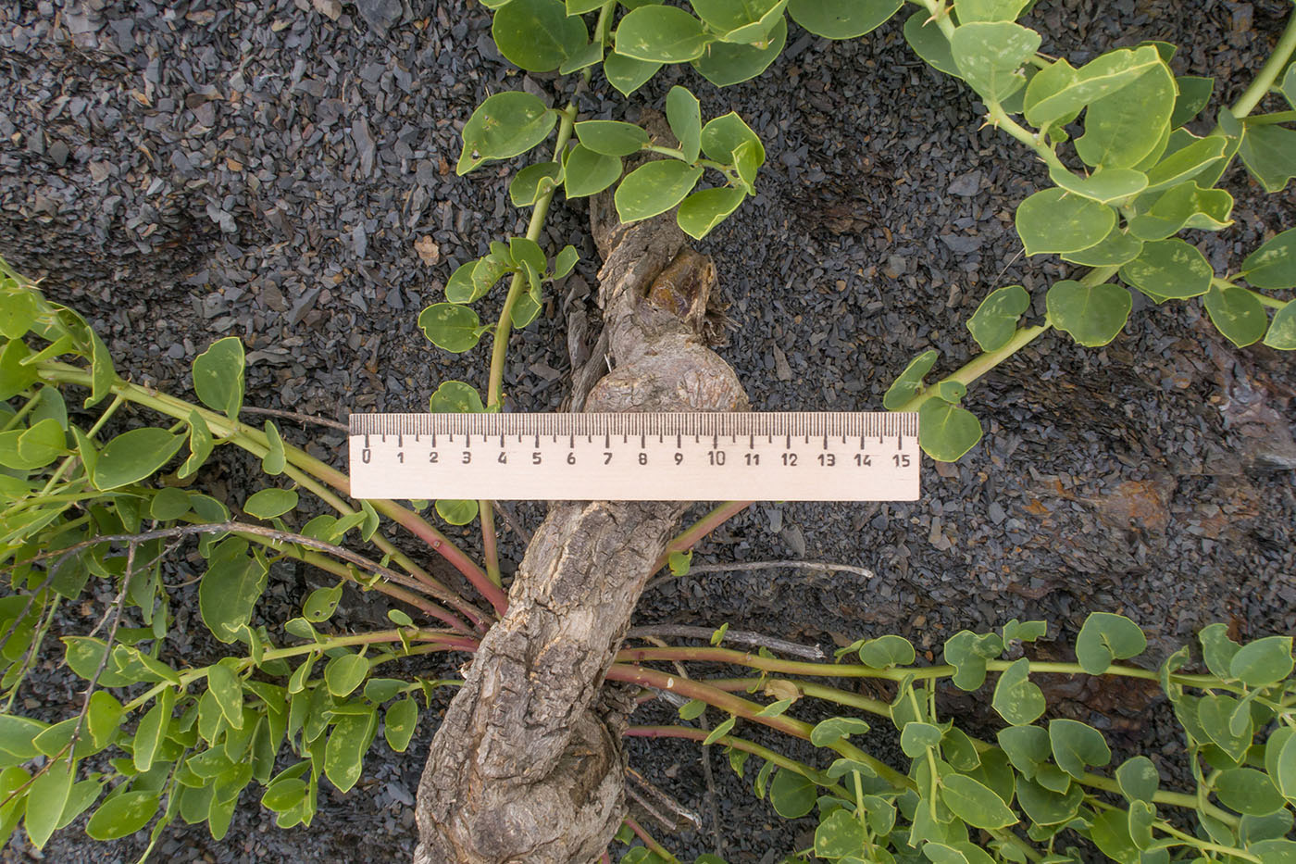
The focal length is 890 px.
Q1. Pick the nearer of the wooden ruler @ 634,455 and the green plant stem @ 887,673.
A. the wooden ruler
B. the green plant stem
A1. A

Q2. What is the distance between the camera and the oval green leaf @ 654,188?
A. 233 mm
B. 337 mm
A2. A

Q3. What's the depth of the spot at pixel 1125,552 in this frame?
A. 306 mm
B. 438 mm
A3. A

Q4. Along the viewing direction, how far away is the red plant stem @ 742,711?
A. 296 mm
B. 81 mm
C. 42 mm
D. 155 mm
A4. A

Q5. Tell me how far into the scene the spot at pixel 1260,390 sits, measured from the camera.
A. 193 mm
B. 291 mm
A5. B

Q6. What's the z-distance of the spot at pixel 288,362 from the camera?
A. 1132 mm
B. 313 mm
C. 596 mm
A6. B

